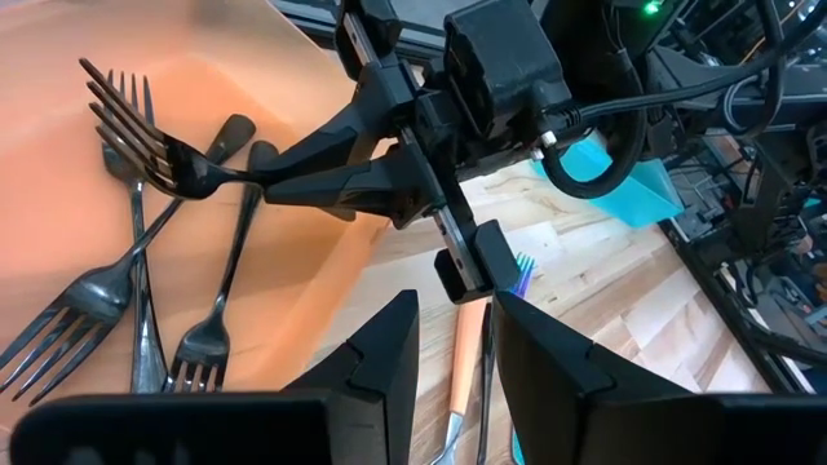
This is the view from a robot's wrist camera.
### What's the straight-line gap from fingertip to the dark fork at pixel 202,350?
I'd put it at 0.161 m.

